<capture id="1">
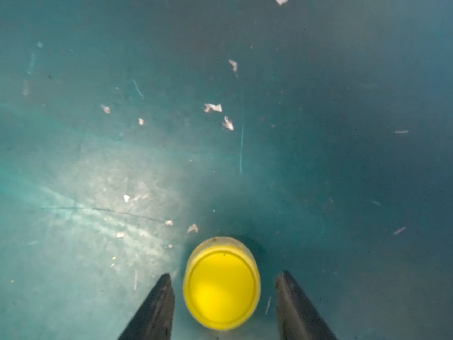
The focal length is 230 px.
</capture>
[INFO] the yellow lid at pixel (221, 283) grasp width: 3 centimetres
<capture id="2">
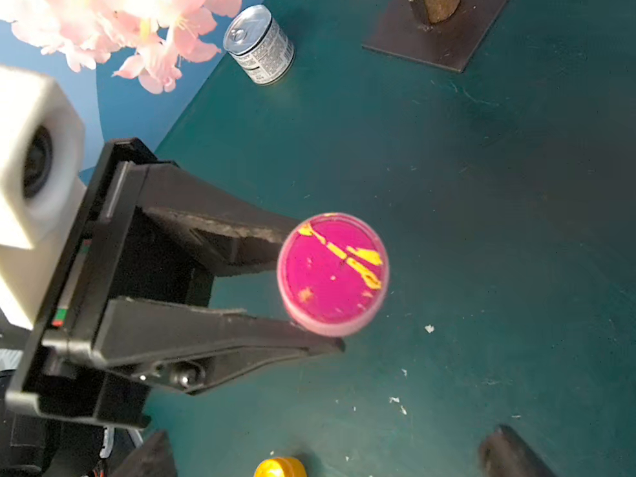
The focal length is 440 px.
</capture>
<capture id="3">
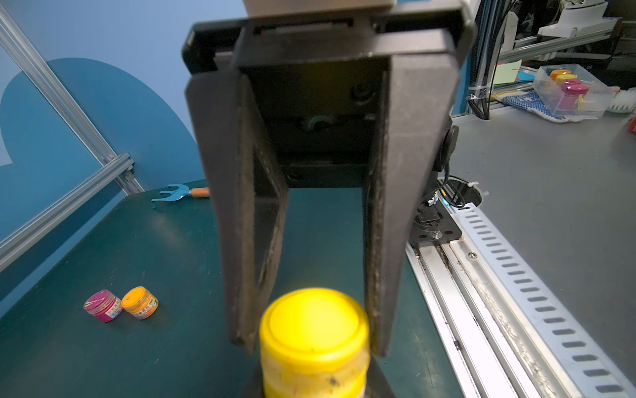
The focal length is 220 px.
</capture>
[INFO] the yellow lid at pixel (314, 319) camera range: 7 centimetres
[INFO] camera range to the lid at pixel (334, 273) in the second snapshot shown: 13 centimetres
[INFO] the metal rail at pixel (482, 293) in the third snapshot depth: 26 centimetres
